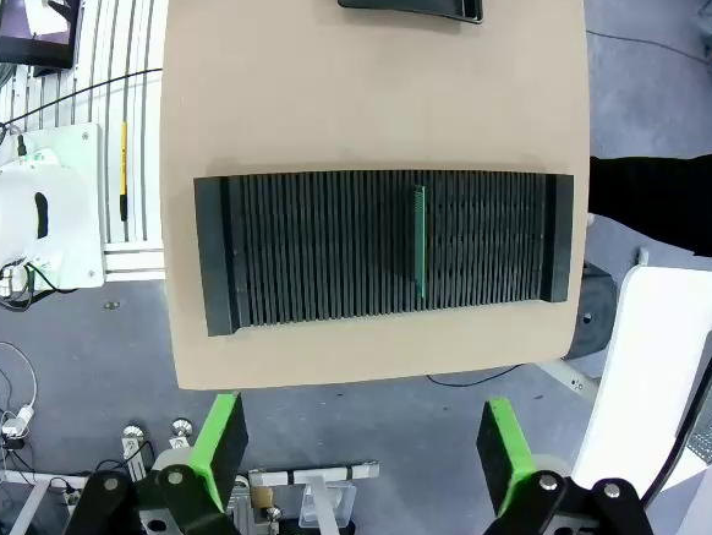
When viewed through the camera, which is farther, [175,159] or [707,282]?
[707,282]

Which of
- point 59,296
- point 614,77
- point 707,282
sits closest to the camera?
point 707,282

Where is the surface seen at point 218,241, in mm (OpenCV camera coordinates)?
(-150, -29, 462)

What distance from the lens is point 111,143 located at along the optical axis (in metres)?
0.57

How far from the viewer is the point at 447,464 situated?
5.748 feet

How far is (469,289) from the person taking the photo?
0.56 m

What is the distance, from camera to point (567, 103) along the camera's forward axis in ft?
1.87

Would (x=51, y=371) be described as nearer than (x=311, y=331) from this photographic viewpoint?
No

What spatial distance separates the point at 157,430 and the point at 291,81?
55.91 inches

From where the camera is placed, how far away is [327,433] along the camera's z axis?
1596 mm

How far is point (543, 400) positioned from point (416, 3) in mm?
1784

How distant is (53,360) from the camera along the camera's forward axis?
130.1 cm

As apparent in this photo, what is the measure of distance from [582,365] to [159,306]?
175.0cm

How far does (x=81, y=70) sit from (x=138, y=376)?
1.15 meters

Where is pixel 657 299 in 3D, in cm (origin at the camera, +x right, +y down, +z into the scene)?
(57.9, 5.5, 70.0)

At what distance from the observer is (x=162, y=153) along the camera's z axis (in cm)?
47.1

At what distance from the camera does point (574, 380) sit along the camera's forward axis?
88.8 centimetres

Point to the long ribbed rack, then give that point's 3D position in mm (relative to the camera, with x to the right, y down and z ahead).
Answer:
[307,249], at (-56, -21, 507)
